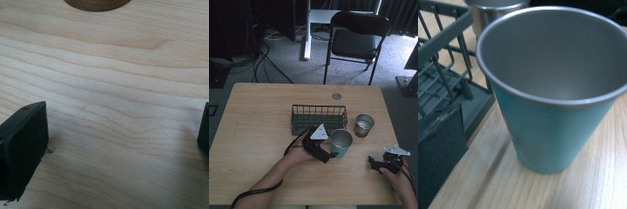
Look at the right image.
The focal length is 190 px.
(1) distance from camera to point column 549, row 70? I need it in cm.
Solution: 15.4 cm
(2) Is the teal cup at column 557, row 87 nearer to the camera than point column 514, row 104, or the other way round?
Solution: point column 514, row 104
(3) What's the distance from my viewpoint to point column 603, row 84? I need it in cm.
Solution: 12.5 cm
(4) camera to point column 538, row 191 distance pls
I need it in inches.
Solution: 6.2 in
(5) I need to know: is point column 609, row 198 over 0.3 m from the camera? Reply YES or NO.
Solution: NO
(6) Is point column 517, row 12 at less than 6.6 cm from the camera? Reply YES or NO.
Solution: NO
